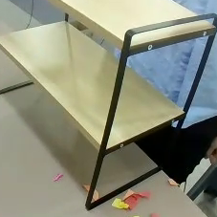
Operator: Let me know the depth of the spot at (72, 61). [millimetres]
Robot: Approximately 703 mm.
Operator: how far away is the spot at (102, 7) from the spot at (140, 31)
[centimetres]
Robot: Approximately 9.7 cm.
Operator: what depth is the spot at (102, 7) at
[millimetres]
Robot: Approximately 502 mm.
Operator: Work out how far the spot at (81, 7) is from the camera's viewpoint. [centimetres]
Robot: Approximately 48.5 cm.
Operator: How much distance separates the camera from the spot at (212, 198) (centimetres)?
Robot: Approximately 173.9 cm.
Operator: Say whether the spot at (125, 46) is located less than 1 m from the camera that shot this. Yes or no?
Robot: Yes.
